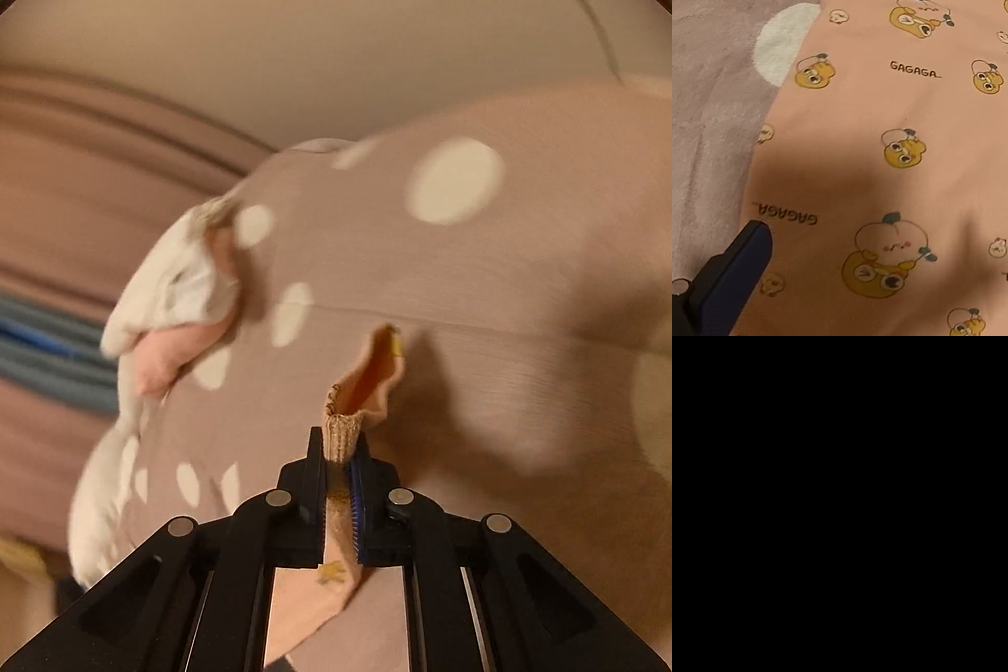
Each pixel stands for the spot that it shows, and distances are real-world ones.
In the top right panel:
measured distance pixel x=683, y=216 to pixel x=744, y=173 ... 43 millimeters
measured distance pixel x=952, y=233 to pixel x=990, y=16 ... 172 millimeters
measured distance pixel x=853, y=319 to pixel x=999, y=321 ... 87 millimeters
